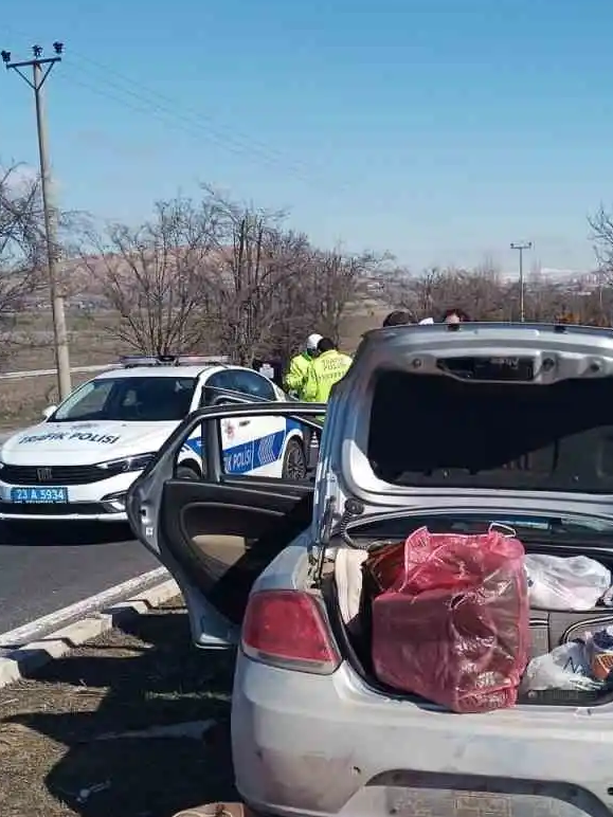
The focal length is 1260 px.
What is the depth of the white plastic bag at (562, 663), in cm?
390.0
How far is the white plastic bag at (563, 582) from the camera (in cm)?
420.3
